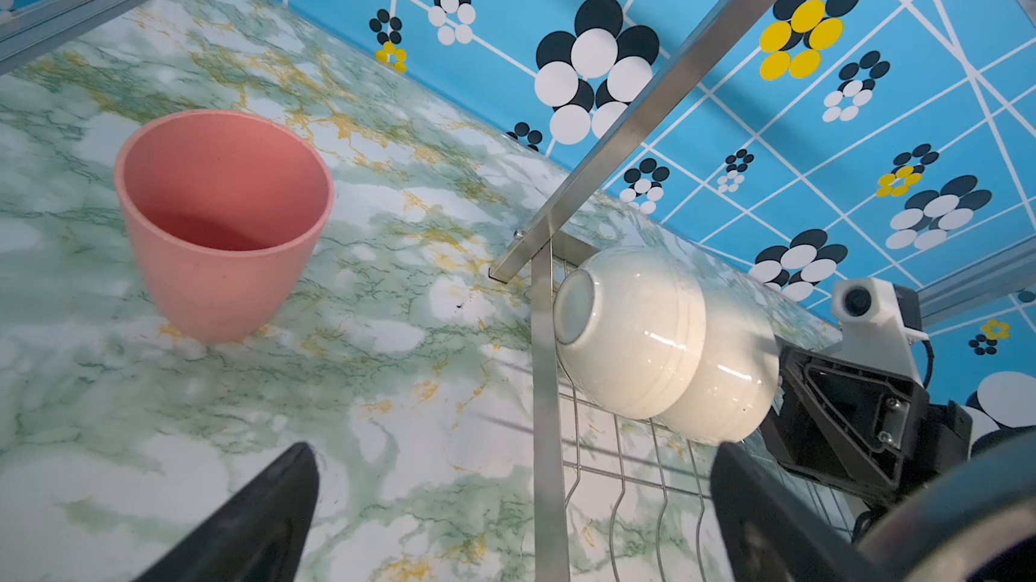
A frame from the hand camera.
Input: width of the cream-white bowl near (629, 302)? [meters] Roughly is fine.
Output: ~0.11 meters
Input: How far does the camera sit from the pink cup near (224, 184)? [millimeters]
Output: ~219 millimeters
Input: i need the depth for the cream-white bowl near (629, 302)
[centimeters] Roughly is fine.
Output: ~29 centimeters
